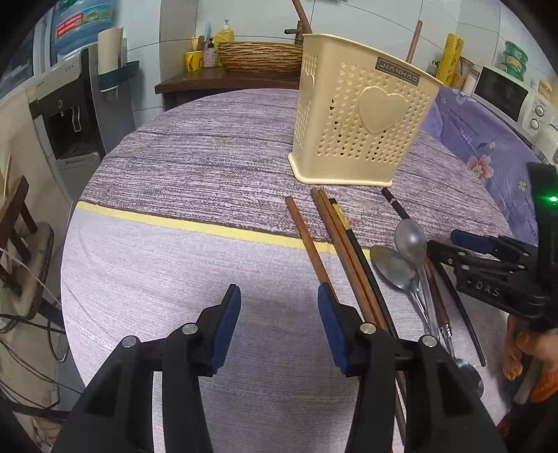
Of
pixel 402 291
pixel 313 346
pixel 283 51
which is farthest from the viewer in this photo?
pixel 283 51

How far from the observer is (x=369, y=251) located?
180 mm

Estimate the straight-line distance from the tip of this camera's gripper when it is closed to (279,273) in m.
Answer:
0.027

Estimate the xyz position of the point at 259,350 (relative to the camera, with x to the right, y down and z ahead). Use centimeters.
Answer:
(-1.3, 7.3, 12.0)

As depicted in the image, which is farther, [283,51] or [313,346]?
[283,51]

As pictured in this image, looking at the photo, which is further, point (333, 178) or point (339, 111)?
point (333, 178)

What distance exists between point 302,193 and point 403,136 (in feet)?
0.437

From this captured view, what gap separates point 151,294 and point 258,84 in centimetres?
72.5

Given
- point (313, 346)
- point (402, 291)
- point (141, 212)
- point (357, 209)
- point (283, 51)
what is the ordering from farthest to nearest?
point (283, 51), point (357, 209), point (141, 212), point (402, 291), point (313, 346)

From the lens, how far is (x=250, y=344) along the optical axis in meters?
0.122

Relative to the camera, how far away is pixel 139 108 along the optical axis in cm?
65.9

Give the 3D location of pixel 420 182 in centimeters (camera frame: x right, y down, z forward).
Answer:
(21.7, -8.0, 27.3)

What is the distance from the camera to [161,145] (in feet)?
0.828

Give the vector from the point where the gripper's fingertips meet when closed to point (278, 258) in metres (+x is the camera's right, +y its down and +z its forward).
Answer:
(-0.001, -0.016, 0.034)

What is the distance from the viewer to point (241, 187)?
0.210 meters

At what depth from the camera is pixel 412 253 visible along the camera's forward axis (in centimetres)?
15.7

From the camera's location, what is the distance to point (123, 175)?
0.206 meters

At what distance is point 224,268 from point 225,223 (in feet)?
0.145

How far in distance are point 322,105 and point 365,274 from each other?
145 millimetres

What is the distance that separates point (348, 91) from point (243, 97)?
0.354 m

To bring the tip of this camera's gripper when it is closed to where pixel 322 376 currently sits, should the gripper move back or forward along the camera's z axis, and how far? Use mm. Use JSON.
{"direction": "back", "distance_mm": 18}

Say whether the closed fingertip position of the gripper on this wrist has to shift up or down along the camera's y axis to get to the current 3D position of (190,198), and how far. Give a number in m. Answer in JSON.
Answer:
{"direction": "up", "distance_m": 0.069}

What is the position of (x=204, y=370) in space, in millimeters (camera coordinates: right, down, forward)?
(-26, 47, 59)

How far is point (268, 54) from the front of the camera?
539mm

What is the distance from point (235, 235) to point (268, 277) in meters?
0.046

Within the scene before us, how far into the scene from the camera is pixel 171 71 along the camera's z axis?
627 mm

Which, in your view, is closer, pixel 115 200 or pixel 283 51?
pixel 115 200
